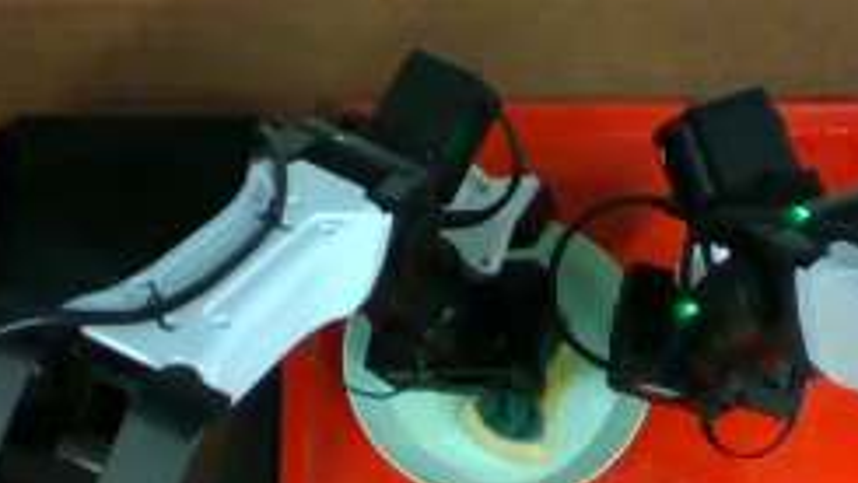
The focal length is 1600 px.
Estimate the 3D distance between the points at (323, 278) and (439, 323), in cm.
18.4
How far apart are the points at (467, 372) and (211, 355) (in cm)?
30.5
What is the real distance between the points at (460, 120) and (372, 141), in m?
0.082
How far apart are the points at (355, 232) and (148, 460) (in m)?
0.173
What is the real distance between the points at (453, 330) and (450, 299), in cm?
2.0
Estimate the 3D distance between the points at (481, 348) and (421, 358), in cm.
3.3
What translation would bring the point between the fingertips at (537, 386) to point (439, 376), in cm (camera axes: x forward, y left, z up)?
-7.9, 5.8, 1.0
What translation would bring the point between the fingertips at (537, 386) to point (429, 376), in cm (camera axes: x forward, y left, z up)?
-7.5, 6.3, 1.0
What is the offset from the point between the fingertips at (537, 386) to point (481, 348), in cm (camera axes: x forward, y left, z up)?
-9.3, 3.6, 2.6
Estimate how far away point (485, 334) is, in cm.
83.7
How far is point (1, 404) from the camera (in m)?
0.519
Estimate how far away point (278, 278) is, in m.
0.602
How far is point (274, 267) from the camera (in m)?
0.607
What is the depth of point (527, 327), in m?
0.827
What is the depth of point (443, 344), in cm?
82.6
